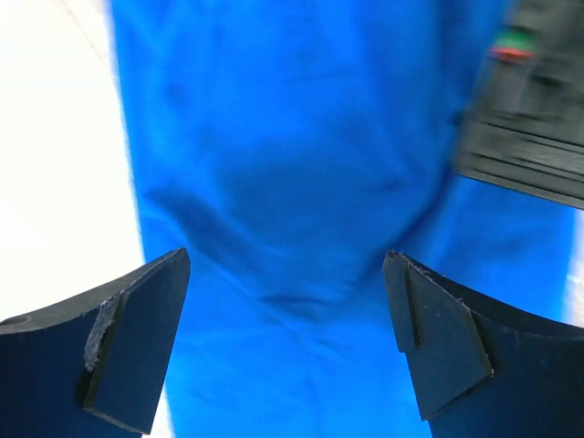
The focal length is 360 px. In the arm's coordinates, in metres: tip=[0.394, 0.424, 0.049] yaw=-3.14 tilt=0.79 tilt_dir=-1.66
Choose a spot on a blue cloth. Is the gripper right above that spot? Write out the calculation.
Blue cloth: at (293, 128)
Where the gripper would land: (283, 253)
Gap right in the picture: about 0.004 m
Gap up in the picture: about 0.057 m
Picture right, in the arm's axes = (cos(yaw), sin(yaw)) = (cos(-3.14), sin(-3.14)) = (-1.000, -0.002)
Picture up, in the arm's axes = (-sin(yaw), cos(yaw)) = (0.002, -1.000)
Move = gap right * picture right + gap up * picture up = 0.004 * (-1.000, -0.002) + 0.057 * (0.002, -1.000) = (-0.004, -0.057) m
Goal = tip + move = (0.394, 0.424) + (-0.004, -0.057) = (0.390, 0.367) m
Length of the move = sqrt((-0.004)^2 + (-0.057)^2) = 0.057 m
Lined up (within 0.02 m)? 0.057 >= 0.02, so no
